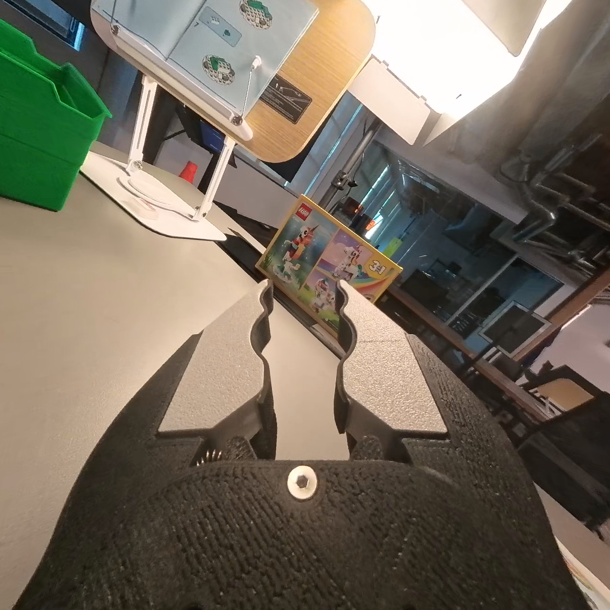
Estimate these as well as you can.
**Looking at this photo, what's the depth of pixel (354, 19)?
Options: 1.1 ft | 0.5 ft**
1.1 ft

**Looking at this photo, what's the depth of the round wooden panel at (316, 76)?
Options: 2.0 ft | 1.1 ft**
1.1 ft

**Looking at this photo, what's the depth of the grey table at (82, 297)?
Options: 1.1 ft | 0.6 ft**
0.6 ft

